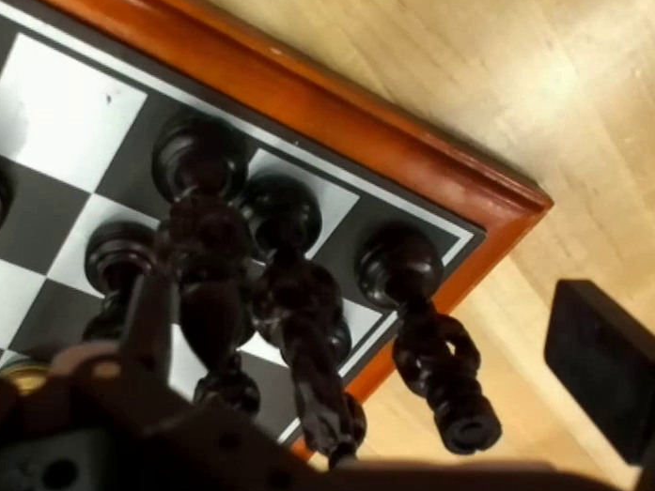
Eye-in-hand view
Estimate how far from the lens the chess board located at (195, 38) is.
19.6 cm, roughly.
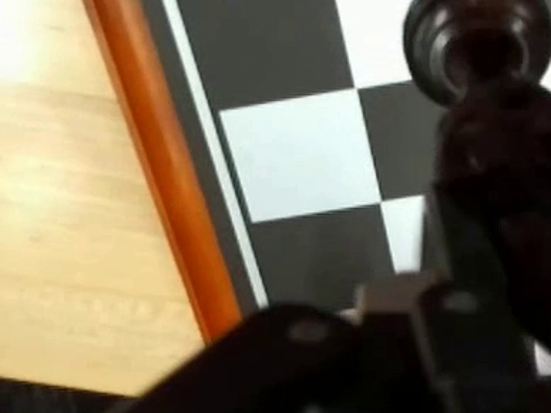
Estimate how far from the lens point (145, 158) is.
31.6 cm, roughly.
